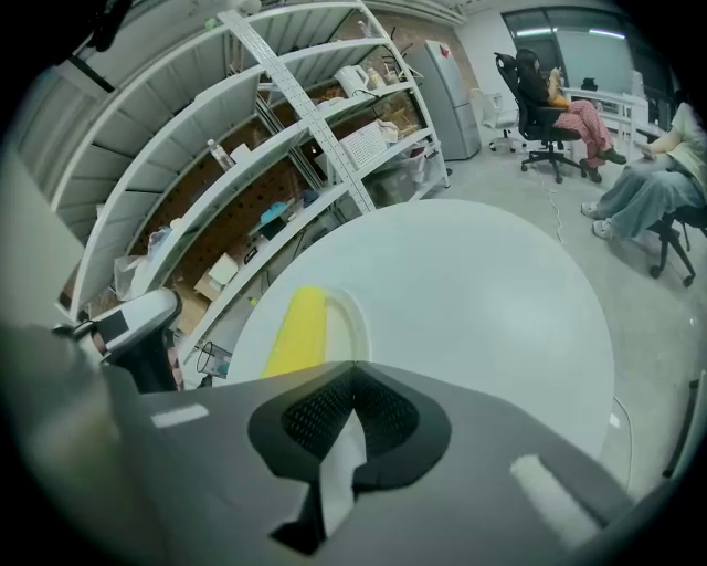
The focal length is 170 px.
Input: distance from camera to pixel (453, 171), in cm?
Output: 149.3 cm.
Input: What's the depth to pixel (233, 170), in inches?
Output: Its depth is about 22.8 in.
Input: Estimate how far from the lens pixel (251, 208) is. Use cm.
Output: 117.1 cm, roughly.
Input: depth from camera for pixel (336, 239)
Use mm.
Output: Approximately 320 mm.
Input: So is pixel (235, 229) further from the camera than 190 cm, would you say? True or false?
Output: False
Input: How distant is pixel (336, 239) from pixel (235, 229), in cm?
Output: The distance is about 131.0 cm.
